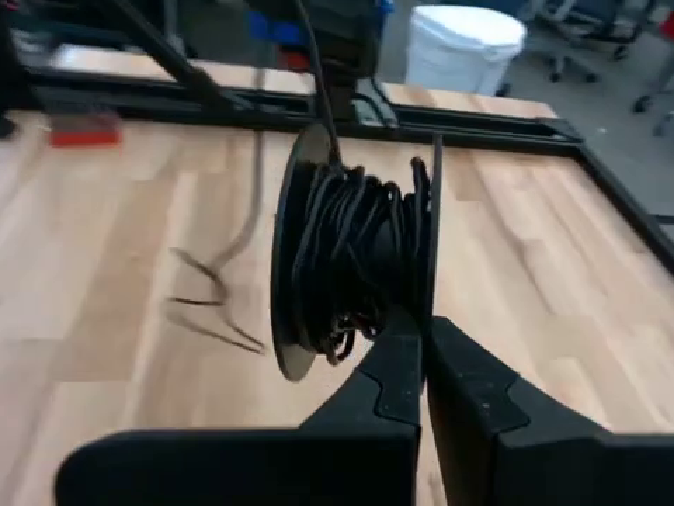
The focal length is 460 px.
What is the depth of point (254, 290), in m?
0.384
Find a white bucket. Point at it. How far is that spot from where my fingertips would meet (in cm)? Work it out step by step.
Where the fingertips would meet: at (424, 332), depth ≈ 10.9 cm
White bucket: at (466, 40), depth ≈ 154.7 cm
Forward = object depth - fingertip depth = 154.7 - 10.9 = 143.8 cm
Right of the fingertips ≈ 28.7 cm
Down from the fingertips ≈ -75.5 cm
Distance = sqrt(forward^2 + right^2 + down^2) = sqrt(143.8^2 + 28.7^2 + (-75.5)^2) = 164.9 cm
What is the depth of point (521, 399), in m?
0.066
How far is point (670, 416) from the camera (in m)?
0.372
